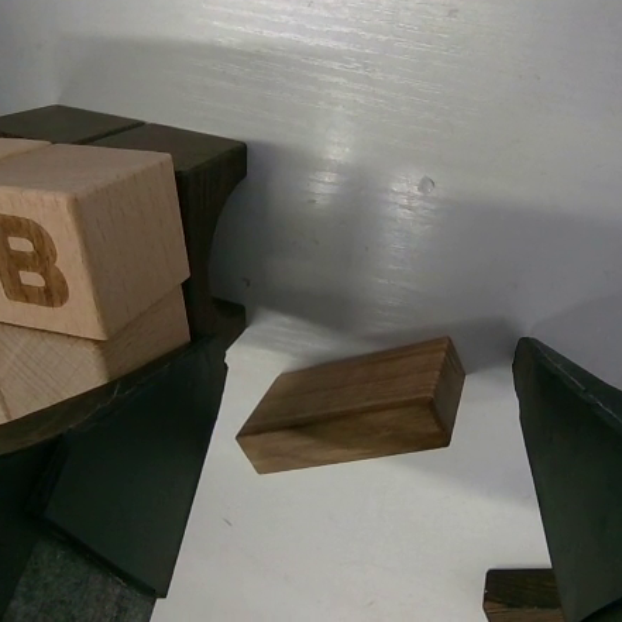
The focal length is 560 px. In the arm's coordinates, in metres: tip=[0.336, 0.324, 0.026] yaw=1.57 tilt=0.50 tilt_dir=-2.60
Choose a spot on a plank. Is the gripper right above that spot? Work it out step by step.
Plank: at (356, 404)
Where the gripper would land: (380, 328)
Error right in the picture: about 0.001 m
Error up in the picture: about -0.008 m
Picture right, in the arm's axes = (cos(yaw), sin(yaw)) = (cos(1.57), sin(1.57)) = (0.001, 1.000)
Picture up, in the arm's axes = (-sin(yaw), cos(yaw)) = (-1.000, 0.001)
Move = error right * picture right + error up * picture up = 0.001 * (0.001, 1.000) + (-0.008) * (-1.000, 0.001) = (0.008, 0.001) m
Target = tip + move = (0.336, 0.324) + (0.008, 0.001) = (0.344, 0.325) m
Distance to move = sqrt(0.008^2 + 0.001^2) = 0.008 m
Lined up (within 0.02 m)? 0.008 < 0.02, so yes
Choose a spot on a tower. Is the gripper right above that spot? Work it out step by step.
Tower: at (66, 255)
Where the gripper would land: (380, 328)
Error right in the picture: about -0.039 m
Error up in the picture: about 0.043 m
Picture right, in the arm's axes = (cos(yaw), sin(yaw)) = (cos(1.57), sin(1.57)) = (0.001, 1.000)
Picture up, in the arm's axes = (-sin(yaw), cos(yaw)) = (-1.000, 0.001)
Move = error right * picture right + error up * picture up = -0.039 * (0.001, 1.000) + 0.043 * (-1.000, 0.001) = (-0.043, -0.039) m
Target = tip + move = (0.336, 0.324) + (-0.043, -0.039) = (0.293, 0.285) m
Distance to move = sqrt((-0.043)^2 + (-0.039)^2) = 0.058 m
Lined up (within 0.02 m)? 0.058 >= 0.02, so no
